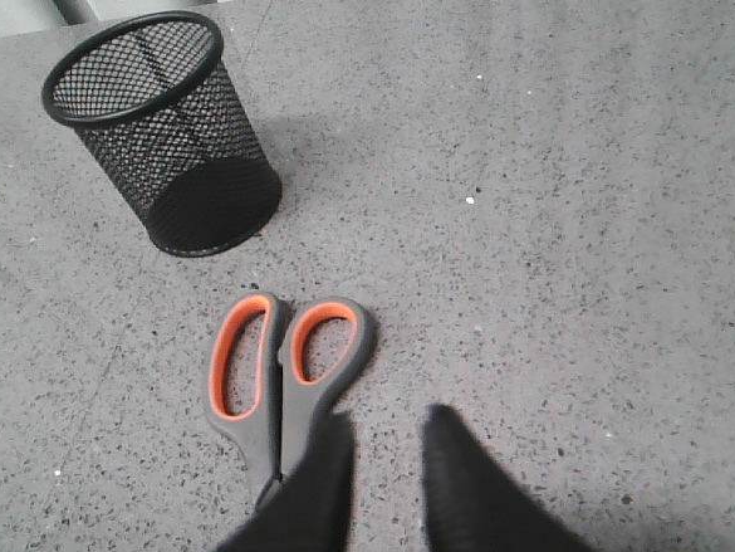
(1) How far sideways must you move the gripper to be aligned with the handles at x=282, y=366? Reply in plain English.
Solution: Something like 48 mm left.
(2) How far to go forward till I'm level with the handles at x=282, y=366? Reply in plain English.
Solution: The handles at x=282, y=366: 149 mm.
